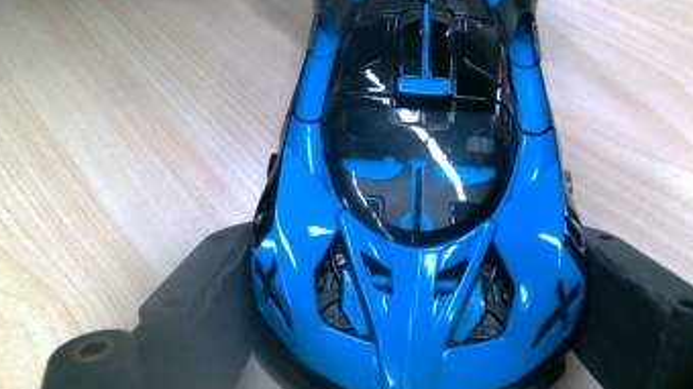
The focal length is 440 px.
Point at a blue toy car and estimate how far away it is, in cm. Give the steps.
Position in the image: (416, 269)
Endpoints: (259, 206), (571, 206)
Apparent size = 571 - 259 = 312 px
Real size ~ 5.8 cm
Distance from the camera = focal length * real size / apparent size = 440 * 5.8 / 312 = 8.2 cm
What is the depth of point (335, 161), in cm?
9.8
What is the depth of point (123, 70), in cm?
14.9
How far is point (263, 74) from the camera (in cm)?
14.7
